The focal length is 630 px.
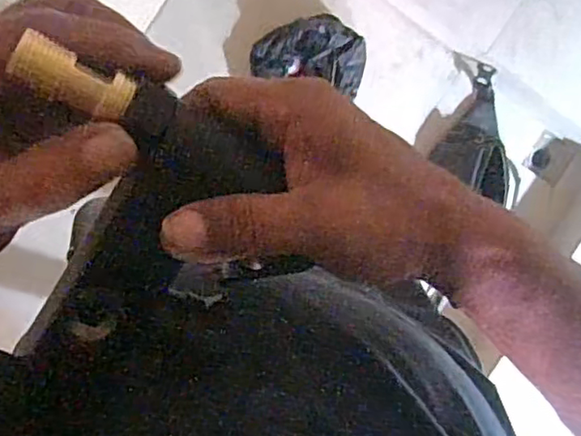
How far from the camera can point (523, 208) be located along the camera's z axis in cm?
144.6

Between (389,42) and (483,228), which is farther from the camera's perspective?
(389,42)

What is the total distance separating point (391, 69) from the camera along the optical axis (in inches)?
53.63

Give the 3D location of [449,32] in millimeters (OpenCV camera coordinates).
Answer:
(336, -392, 1314)

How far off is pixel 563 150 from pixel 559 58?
213mm

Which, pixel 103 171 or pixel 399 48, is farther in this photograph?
pixel 399 48

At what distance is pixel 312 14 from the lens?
1234 mm

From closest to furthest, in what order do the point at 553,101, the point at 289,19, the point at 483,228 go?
the point at 483,228
the point at 289,19
the point at 553,101

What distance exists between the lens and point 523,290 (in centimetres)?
26.3

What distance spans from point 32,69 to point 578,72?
1334 mm

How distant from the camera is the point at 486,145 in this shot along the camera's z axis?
1.312 meters

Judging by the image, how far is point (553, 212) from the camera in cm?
145.0

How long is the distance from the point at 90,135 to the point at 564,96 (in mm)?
1325

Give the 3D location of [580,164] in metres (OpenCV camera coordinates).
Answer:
(0.658, -0.123, 1.404)

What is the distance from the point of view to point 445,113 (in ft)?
4.472

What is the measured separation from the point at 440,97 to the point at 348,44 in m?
0.241

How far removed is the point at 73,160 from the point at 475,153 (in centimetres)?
119.5

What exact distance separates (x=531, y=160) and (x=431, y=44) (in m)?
0.363

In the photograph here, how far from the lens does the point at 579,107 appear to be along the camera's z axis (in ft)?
4.443

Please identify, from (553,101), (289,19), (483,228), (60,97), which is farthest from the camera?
(553,101)

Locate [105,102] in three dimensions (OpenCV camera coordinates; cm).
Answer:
(-6.8, -4.2, 23.1)

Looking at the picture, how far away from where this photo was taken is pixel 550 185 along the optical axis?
1.439 m
